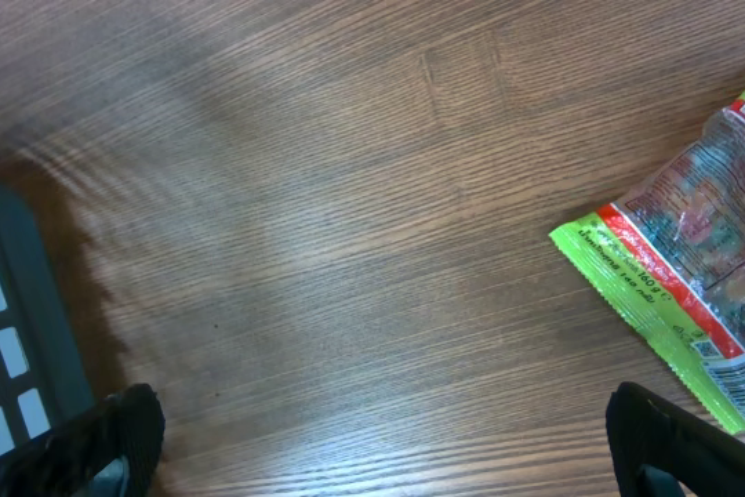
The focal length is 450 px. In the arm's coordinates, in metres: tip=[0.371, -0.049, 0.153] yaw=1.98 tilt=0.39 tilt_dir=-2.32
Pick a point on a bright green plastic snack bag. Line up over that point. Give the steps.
Bright green plastic snack bag: pixel (700, 254)
Spot straight below the gripper: (432, 280)
Error right in the image ~ 0.127 m
Error up in the image ~ 0.020 m
Image right, in the arm's axes = (cos(yaw), sin(yaw)) = (cos(1.98), sin(1.98)) = (-0.398, 0.917)
Image up, in the arm's axes = (-sin(yaw), cos(yaw)) = (-0.917, -0.398)
Move = error right * image right + error up * image up = 0.127 * (-0.398, 0.917) + 0.020 * (-0.917, -0.398) = (-0.069, 0.108) m
Target = tip + move = (0.371, -0.049) + (-0.069, 0.108) = (0.302, 0.059) m
Distance to move = sqrt((-0.069)**2 + 0.108**2) = 0.128 m
Lined up before moving (within 0.02 m)? 0.128 >= 0.02, so no
